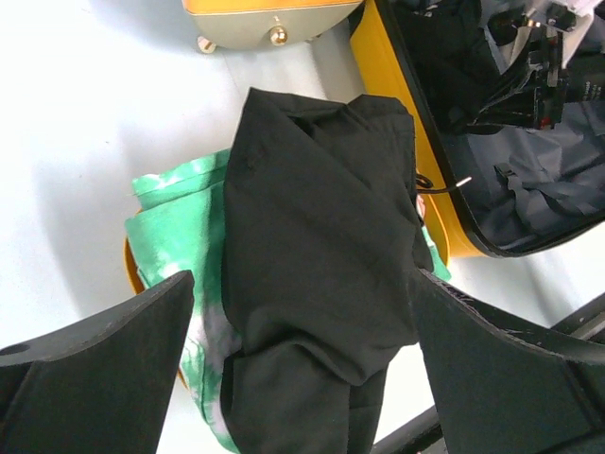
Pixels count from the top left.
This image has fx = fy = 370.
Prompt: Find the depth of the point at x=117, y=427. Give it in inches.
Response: 3.6 inches

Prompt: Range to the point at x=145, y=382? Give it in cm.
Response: 10.7 centimeters

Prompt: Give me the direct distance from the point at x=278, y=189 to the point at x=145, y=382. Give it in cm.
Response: 18.8 centimeters

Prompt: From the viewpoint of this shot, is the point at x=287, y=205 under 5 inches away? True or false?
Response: false

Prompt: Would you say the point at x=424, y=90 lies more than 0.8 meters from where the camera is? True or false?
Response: false

